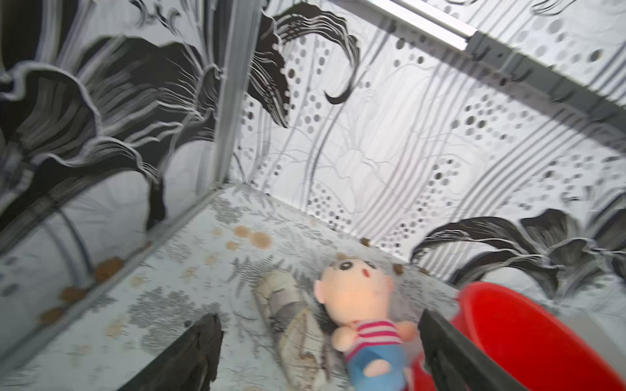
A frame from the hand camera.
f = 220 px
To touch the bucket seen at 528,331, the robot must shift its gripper 30.5 cm to the right, 21.7 cm down and 13.7 cm forward.
